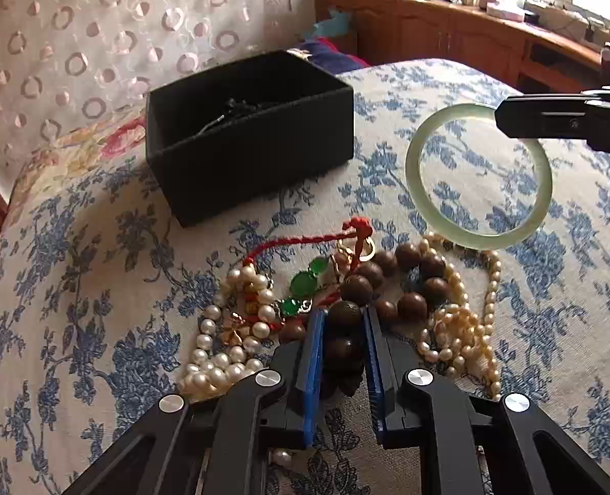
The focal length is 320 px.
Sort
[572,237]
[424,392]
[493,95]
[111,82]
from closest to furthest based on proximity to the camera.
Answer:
[424,392] < [572,237] < [493,95] < [111,82]

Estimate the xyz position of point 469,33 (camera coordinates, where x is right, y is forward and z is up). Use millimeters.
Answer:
(673, 986, 926)

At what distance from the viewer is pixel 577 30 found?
72.6 centimetres

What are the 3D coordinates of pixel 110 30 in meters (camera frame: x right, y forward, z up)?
(-1.184, 1.238, 1.220)

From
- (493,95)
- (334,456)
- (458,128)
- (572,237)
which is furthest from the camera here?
(493,95)

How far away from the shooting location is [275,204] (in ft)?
0.652

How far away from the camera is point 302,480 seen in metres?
0.101

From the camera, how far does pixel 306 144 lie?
0.619 ft

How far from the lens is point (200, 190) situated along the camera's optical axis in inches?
7.03

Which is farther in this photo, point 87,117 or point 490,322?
point 87,117

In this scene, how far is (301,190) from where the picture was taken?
204mm

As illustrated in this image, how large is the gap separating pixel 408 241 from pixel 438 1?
163.8 centimetres

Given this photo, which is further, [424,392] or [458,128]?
[458,128]

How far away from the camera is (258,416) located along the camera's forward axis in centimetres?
6.7

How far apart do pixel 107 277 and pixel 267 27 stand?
2103 mm

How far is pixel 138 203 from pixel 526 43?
52.40 inches

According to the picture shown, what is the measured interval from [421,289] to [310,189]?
3.92 inches

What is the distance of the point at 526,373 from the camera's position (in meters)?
0.111

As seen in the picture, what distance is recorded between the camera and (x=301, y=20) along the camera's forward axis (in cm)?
176.4

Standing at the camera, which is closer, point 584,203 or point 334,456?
point 334,456

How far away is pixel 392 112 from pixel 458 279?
182 millimetres

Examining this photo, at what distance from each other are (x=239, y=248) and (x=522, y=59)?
1.313 meters

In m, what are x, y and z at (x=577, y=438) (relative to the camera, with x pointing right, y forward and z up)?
(0.120, 0.083, -0.091)
